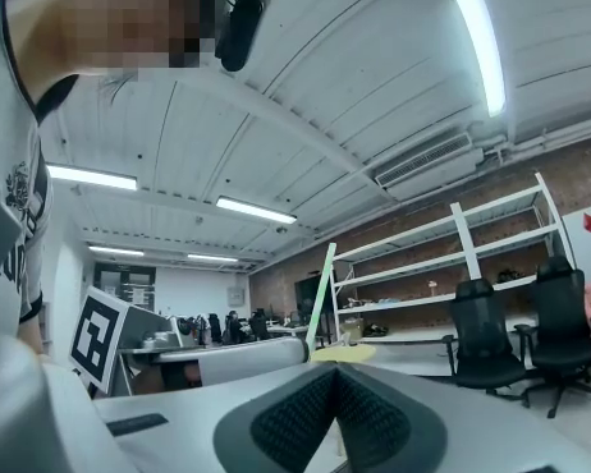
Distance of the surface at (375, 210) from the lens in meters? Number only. 2.83
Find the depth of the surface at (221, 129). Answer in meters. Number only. 1.73
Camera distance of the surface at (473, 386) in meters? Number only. 0.60
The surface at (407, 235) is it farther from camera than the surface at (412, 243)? no
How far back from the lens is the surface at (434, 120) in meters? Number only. 1.52
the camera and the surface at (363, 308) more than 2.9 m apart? no
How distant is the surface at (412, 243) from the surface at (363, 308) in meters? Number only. 1.08
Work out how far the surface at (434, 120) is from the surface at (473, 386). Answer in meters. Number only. 2.34
